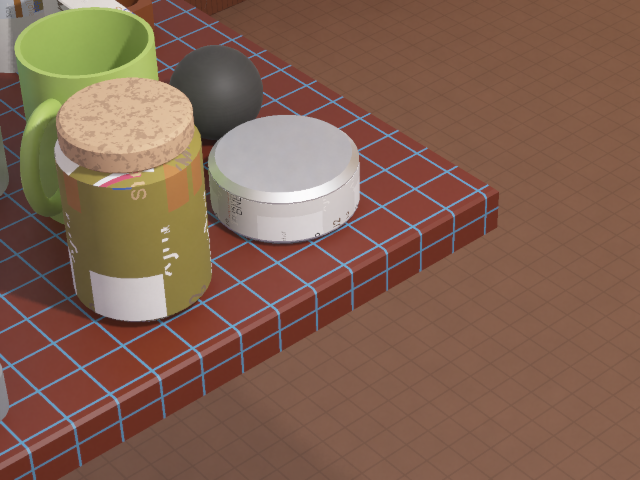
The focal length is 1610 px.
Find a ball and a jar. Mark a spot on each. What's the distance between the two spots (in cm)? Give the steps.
Ball: at (219, 88), depth: about 93.9 cm
Jar: at (133, 199), depth: about 78.9 cm
Difference across the image: about 7.6 cm
Depth difference = 93.9 - 78.9 = 15.0 cm
Distance = sqrt(difference across the image^2 + depth difference^2) = sqrt(7.6^2 + 15.0^2) = 16.8 cm
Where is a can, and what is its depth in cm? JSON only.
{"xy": [284, 179], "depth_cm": 88.3}
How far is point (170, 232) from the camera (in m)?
0.809
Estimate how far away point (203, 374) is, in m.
0.831
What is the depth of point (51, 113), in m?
0.851
